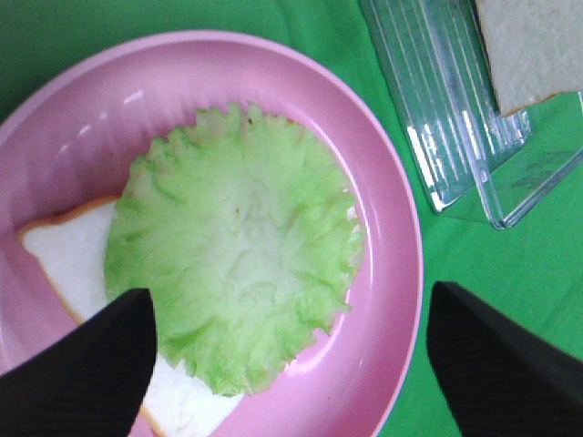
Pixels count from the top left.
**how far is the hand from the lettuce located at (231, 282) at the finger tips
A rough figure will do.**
0.07 m.

